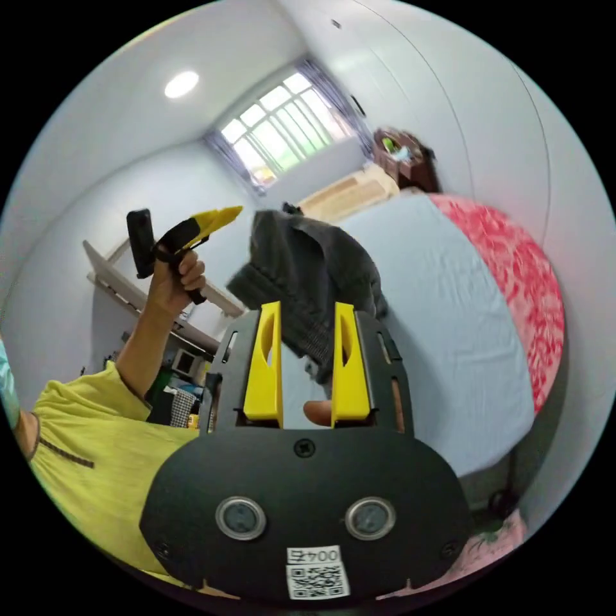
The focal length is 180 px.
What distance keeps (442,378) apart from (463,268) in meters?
0.64

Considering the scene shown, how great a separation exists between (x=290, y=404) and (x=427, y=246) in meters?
1.32

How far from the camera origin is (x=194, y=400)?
2.01 metres

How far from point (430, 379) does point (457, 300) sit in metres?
0.43

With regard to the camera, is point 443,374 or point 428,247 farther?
point 428,247

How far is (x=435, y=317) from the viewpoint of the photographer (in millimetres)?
759

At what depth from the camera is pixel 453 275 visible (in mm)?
798

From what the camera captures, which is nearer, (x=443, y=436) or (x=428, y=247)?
(x=443, y=436)

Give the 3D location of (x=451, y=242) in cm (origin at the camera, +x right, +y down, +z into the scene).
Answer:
(92.3, -46.6, 90.2)

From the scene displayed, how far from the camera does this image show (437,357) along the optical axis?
2.179ft

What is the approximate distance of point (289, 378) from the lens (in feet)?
3.48

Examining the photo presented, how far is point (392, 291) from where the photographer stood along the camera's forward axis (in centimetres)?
98.2

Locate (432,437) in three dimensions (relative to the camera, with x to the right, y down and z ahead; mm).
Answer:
(485, 489, 507)

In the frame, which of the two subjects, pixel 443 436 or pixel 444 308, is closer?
pixel 443 436

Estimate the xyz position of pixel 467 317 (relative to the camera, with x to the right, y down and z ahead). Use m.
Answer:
(0.748, 0.020, 0.658)

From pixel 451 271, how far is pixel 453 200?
35.11 inches

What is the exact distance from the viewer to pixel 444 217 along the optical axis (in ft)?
3.37

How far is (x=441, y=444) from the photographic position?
1.547 ft

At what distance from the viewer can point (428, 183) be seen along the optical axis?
1749 mm

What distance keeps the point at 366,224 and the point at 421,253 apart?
26.96 inches

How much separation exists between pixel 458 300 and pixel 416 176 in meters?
2.14
